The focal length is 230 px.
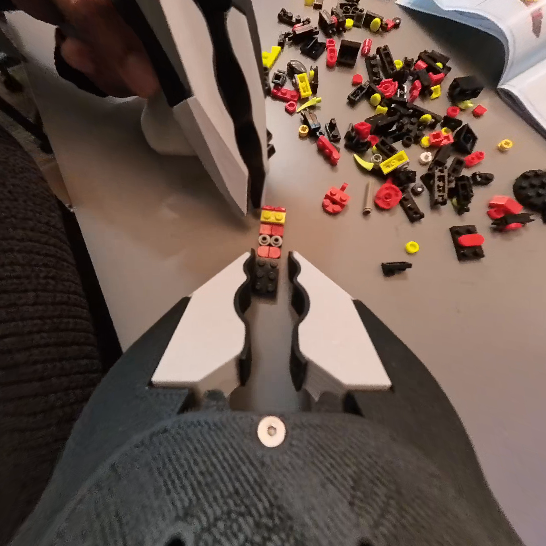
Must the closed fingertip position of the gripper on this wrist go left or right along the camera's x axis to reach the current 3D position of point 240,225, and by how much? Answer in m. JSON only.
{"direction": "left", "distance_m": 0.023}

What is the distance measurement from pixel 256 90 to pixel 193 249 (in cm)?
10.5

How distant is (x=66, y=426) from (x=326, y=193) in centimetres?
19.0

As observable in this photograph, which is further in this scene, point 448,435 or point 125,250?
point 125,250

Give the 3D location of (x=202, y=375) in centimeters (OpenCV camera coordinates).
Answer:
(-2.0, 2.9, 6.5)

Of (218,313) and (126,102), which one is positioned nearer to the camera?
(218,313)

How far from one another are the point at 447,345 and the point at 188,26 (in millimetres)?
215

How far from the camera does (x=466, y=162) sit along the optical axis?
0.17 metres

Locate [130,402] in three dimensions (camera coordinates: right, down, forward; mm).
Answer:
(-36, 33, 59)

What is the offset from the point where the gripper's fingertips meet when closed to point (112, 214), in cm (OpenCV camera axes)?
(-11.5, -2.7, 1.1)

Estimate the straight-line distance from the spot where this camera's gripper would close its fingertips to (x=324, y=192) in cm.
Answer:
6.1

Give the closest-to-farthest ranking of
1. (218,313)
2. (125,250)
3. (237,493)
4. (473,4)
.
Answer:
(237,493) < (218,313) < (125,250) < (473,4)

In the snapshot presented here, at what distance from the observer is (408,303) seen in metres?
0.15

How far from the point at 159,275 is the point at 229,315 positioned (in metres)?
0.09

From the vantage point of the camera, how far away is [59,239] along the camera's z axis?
0.437ft

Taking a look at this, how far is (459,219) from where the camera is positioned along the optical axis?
0.16m

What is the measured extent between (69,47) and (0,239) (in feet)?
0.34

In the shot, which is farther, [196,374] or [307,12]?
[307,12]

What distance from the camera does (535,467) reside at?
13.0 cm

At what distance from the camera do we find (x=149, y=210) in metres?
0.17

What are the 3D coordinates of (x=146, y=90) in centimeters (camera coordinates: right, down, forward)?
(-6.5, -9.4, 11.8)

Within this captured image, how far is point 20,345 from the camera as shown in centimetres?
9.8

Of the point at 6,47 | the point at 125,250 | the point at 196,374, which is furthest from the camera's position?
the point at 6,47

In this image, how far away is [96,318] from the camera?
0.15 metres

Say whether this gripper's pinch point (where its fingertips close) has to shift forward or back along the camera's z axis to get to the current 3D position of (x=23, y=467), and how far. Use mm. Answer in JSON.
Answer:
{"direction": "back", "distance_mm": 62}

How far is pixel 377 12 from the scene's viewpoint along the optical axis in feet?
0.68

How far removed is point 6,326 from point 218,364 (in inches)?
3.96
